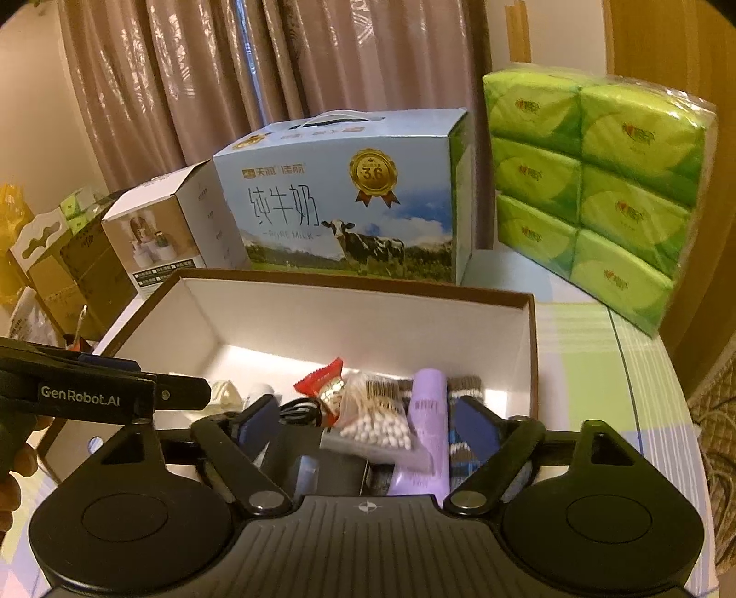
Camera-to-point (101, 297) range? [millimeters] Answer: 895
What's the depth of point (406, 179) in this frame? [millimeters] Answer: 284
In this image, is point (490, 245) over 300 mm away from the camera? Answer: Yes
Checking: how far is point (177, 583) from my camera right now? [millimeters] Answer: 33
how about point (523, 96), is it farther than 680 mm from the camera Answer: No
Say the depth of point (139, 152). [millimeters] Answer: 1234
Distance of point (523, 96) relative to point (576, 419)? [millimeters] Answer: 331
